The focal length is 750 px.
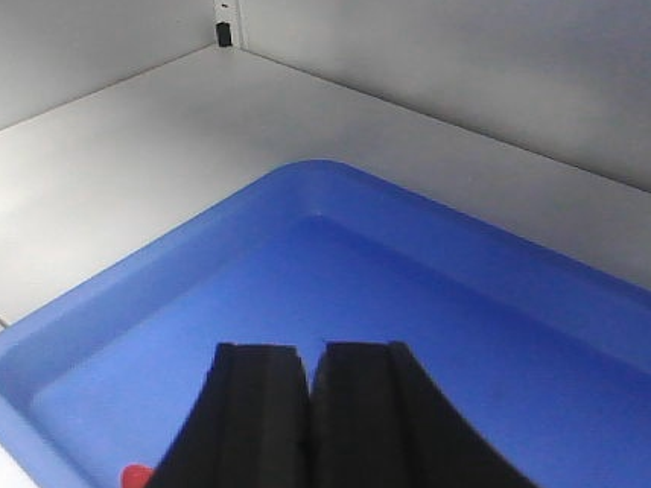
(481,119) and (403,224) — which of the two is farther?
(481,119)

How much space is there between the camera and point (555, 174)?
20.95 inches

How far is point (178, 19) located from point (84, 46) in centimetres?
10.5

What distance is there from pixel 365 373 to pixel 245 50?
670mm

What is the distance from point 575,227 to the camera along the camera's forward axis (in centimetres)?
48.2

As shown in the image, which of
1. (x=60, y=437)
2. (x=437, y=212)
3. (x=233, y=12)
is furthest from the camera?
(x=233, y=12)

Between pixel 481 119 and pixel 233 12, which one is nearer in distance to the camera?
pixel 481 119

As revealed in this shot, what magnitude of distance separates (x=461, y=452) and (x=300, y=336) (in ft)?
1.05

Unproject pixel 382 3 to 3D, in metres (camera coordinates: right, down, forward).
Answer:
(0.046, -0.194, 0.599)

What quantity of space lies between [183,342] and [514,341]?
17.5cm

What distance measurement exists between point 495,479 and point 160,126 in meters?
0.57

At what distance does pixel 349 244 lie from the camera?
470mm

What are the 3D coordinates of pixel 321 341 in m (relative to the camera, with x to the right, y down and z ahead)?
(-0.002, 0.051, 0.404)

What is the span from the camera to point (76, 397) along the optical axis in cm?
37.9

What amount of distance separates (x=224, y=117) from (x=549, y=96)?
0.852ft

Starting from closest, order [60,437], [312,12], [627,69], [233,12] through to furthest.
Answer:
1. [60,437]
2. [627,69]
3. [312,12]
4. [233,12]

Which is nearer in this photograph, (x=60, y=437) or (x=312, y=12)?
(x=60, y=437)

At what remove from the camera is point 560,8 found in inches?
19.64

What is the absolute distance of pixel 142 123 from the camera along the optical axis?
2.039 feet

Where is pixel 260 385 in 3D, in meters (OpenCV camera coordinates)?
(-0.009, 0.020, 0.107)

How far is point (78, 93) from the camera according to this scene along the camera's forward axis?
667mm

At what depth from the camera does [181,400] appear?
14.76 inches

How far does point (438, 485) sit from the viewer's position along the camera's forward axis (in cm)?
8.1
